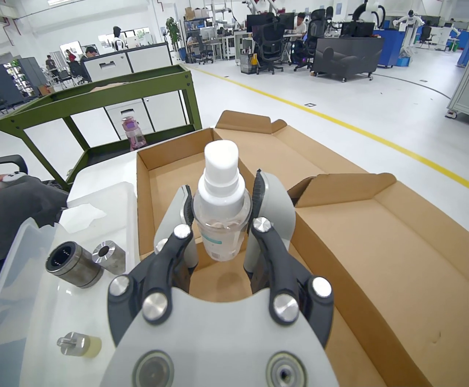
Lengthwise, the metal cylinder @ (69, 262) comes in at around 8.4 cm.
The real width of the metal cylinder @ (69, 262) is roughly 5.4 cm.
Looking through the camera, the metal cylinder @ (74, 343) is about 18.6 cm away.
